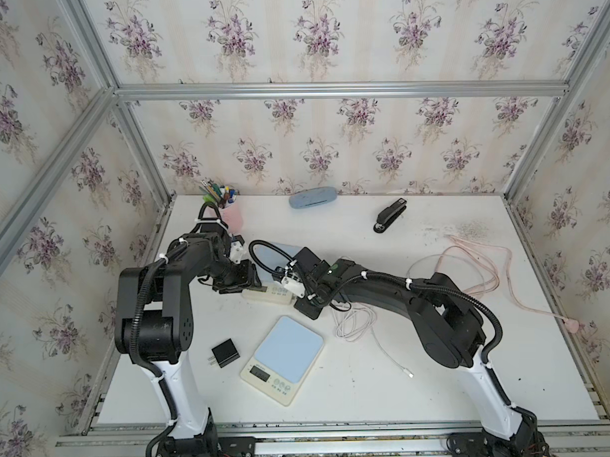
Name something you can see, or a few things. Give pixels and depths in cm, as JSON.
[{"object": "black power adapter", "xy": [225, 352], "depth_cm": 85.8}, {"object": "blue cream kitchen scale", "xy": [278, 367], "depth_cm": 83.5}, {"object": "aluminium mounting rail", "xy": [288, 453], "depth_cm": 75.4}, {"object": "blue fabric glasses case", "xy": [318, 195], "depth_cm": 119.0}, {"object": "black stapler", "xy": [391, 213], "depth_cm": 111.9}]
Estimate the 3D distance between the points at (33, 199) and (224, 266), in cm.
37.1
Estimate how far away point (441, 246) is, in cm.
109.5
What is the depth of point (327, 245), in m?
1.15
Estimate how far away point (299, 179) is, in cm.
120.6
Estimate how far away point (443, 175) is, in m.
1.22
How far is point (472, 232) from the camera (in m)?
1.13
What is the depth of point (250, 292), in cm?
96.7
